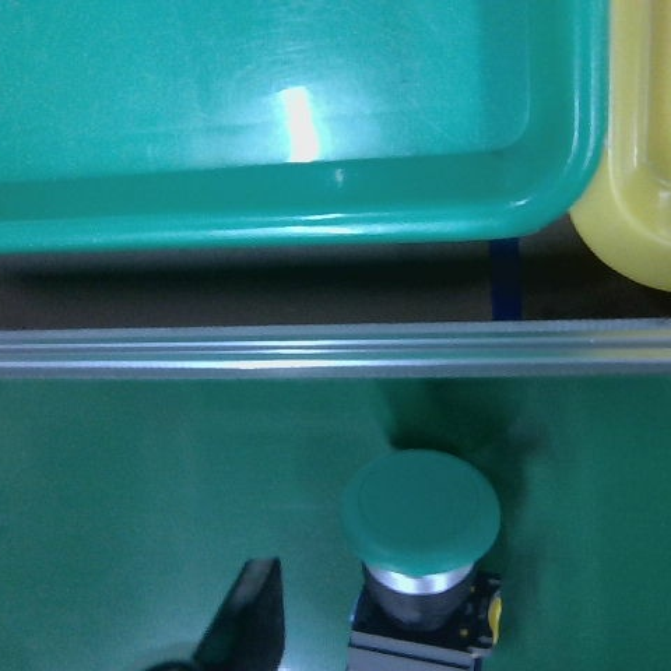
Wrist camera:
The green-capped button has a width of 1.5 inches.
Seen from the camera, the green-capped button lies at a depth of 6.2 inches.
